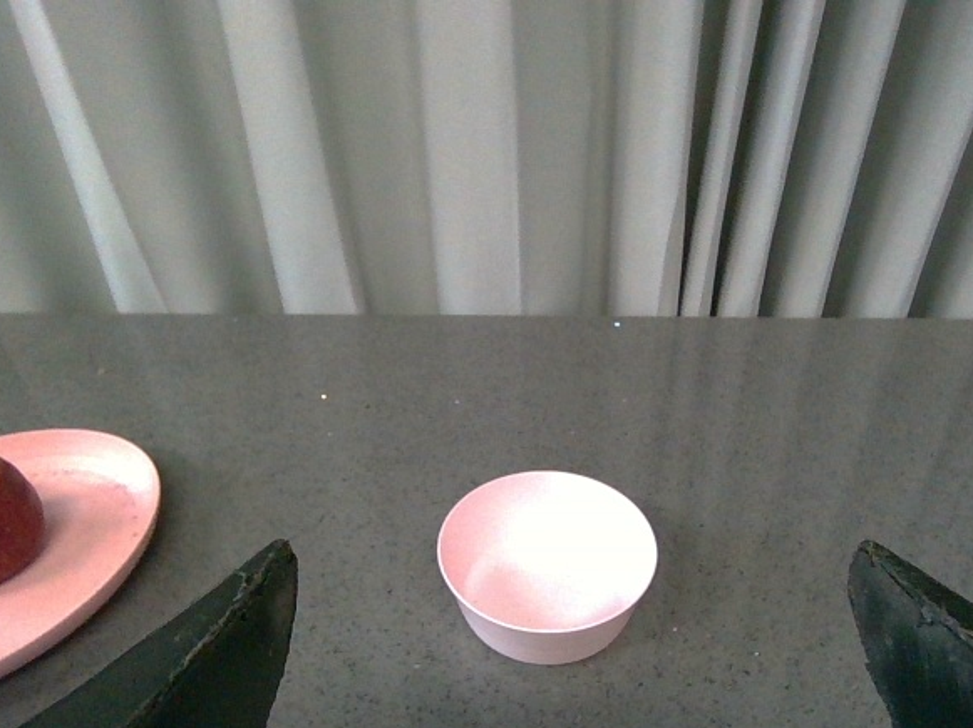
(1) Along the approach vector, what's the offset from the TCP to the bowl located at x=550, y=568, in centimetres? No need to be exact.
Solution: 23 centimetres.
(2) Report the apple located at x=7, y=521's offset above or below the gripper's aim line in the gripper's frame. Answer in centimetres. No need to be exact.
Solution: Down: 18 centimetres.
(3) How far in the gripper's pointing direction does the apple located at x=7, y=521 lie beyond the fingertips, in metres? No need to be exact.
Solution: 0.22 metres.
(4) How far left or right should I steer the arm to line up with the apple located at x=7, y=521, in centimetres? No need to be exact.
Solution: Left: 31 centimetres.
